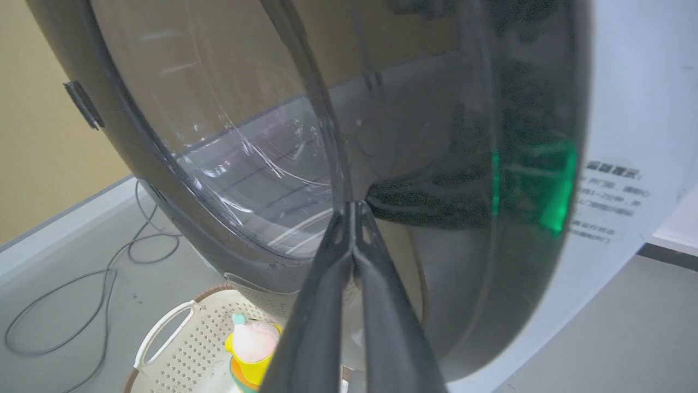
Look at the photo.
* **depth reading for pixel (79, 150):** 788 mm
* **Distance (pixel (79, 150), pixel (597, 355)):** 1410 mm
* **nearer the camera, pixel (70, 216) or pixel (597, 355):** pixel (597, 355)
